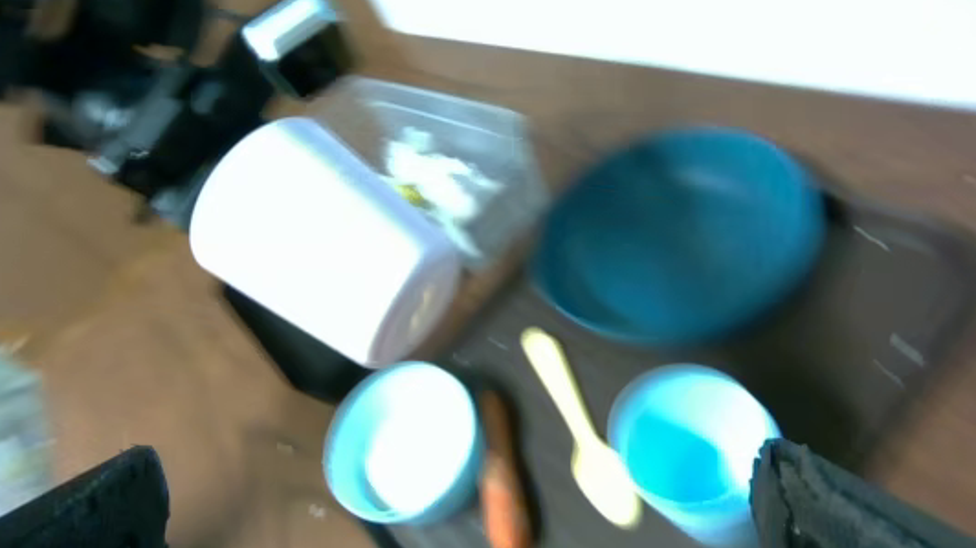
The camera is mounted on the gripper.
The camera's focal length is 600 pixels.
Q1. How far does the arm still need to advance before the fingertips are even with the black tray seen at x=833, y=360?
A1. 246mm

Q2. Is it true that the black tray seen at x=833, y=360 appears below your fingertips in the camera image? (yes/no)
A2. no

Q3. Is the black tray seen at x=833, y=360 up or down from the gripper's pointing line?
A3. down

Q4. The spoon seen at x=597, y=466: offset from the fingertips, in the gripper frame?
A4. right 98mm / down 207mm / forward 237mm

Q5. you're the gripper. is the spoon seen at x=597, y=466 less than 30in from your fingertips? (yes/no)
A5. yes

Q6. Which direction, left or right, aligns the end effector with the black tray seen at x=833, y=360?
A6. right

